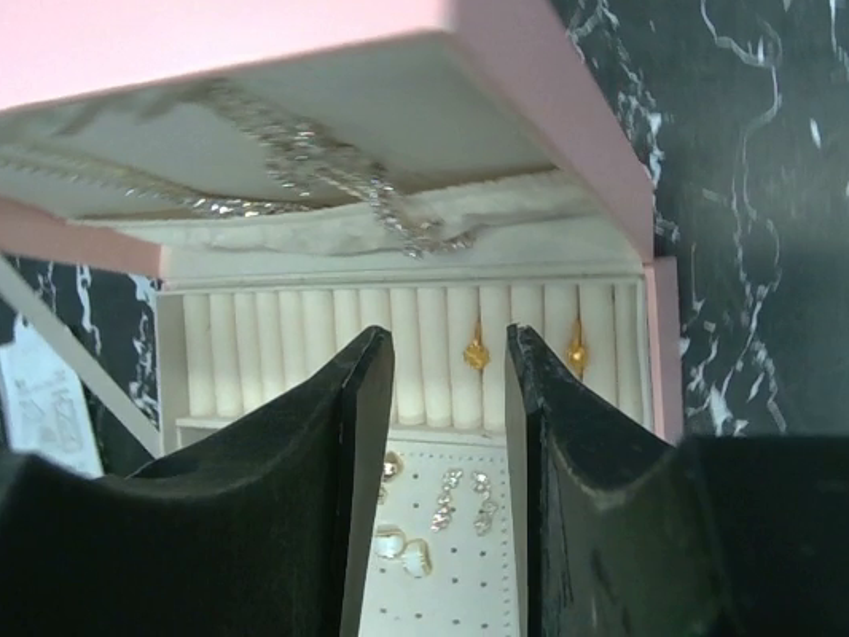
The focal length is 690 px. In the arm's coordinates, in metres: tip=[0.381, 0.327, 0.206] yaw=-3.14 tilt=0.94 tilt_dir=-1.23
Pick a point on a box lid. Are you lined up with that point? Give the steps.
Box lid: at (97, 70)
Spot straight below the gripper: (586, 308)
Gap right in the picture ≈ -0.031 m
Gap up in the picture ≈ 0.048 m
Picture right, in the arm's axes = (cos(yaw), sin(yaw)) = (cos(-3.14), sin(-3.14)) = (-1.000, -0.002)
Picture up, in the arm's axes = (-sin(yaw), cos(yaw)) = (0.002, -1.000)
Move = gap right × picture right + gap up × picture up = -0.031 × (-1.000, -0.002) + 0.048 × (0.002, -1.000) = (0.031, -0.048) m
New position = tip + move = (0.381, 0.327) + (0.031, -0.048) = (0.412, 0.279) m
Distance to move = √(0.031² + (-0.048)²) = 0.057 m
Lined up (within 0.02 m)? 0.057 ≥ 0.02, so no
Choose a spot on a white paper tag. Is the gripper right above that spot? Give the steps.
White paper tag: at (50, 430)
Spot straight below the gripper: (586, 308)
Gap right in the picture ≈ -0.380 m
Gap up in the picture ≈ -0.095 m
Picture right, in the arm's axes = (cos(yaw), sin(yaw)) = (cos(-3.14), sin(-3.14)) = (-1.000, -0.002)
Picture up, in the arm's axes = (-sin(yaw), cos(yaw)) = (0.002, -1.000)
Move = gap right × picture right + gap up × picture up = -0.380 × (-1.000, -0.002) + (-0.095) × (0.002, -1.000) = (0.380, 0.096) m
New position = tip + move = (0.381, 0.327) + (0.380, 0.096) = (0.761, 0.423) m
Distance to move = √(0.380² + 0.096²) = 0.392 m
Lined up (within 0.02 m)? 0.392 ≥ 0.02, so no
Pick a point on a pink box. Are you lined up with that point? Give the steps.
Pink box: at (363, 16)
Spot straight below the gripper: (586, 308)
Gap right in the picture ≈ 0.018 m (as if seen from straight overhead; perspective puts the point's pixel left of the landing spot)
Gap up in the picture ≈ 0.049 m
Picture right, in the arm's axes = (cos(yaw), sin(yaw)) = (cos(-3.14), sin(-3.14)) = (-1.000, -0.002)
Picture up, in the arm's axes = (-sin(yaw), cos(yaw)) = (0.002, -1.000)
Move = gap right × picture right + gap up × picture up = 0.018 × (-1.000, -0.002) + 0.049 × (0.002, -1.000) = (-0.018, -0.049) m
New position = tip + move = (0.381, 0.327) + (-0.018, -0.049) = (0.363, 0.278) m
Distance to move = √((-0.018)² + (-0.049)²) = 0.052 m
Lined up (within 0.02 m)? 0.052 ≥ 0.02, so no
